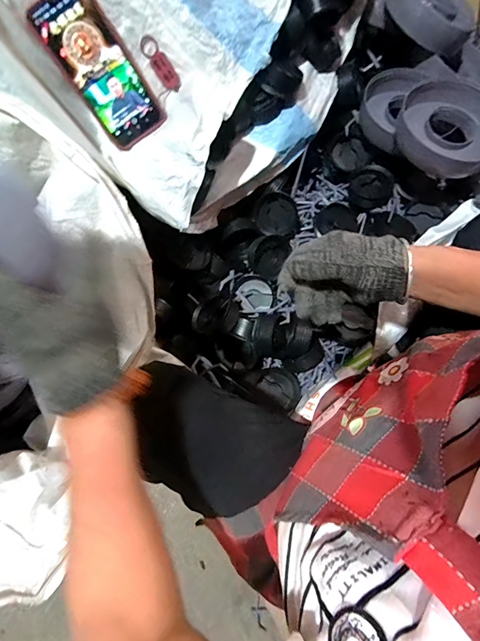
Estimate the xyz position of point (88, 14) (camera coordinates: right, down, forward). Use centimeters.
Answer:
(-17.3, -34.9, 42.0)

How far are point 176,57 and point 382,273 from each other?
39.8 cm

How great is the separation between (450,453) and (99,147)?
527 millimetres

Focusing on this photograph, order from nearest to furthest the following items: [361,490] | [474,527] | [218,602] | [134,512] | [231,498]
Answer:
[474,527] < [361,490] < [134,512] < [231,498] < [218,602]

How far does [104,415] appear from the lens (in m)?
0.248

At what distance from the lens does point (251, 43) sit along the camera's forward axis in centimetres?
52.7

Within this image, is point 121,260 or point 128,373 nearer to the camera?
point 128,373

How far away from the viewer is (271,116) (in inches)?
23.12

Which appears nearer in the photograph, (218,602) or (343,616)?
(343,616)

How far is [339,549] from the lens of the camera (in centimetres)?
20.1

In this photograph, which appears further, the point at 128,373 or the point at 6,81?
the point at 6,81

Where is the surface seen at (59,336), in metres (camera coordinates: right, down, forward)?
(-0.113, 0.010, 0.231)

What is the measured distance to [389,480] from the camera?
21.6cm

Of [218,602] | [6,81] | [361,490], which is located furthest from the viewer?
[218,602]

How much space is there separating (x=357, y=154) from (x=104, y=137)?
437 millimetres

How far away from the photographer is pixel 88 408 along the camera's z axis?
244mm

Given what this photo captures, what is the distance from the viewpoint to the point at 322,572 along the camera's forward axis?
196 mm

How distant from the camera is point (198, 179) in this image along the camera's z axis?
0.475 m

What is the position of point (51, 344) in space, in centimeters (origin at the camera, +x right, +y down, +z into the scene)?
(-11.7, 1.5, 22.8)

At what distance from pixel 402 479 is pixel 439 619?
78 mm

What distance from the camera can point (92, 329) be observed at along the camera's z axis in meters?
0.245

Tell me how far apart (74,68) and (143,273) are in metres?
0.258

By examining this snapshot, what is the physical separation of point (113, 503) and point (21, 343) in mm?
123
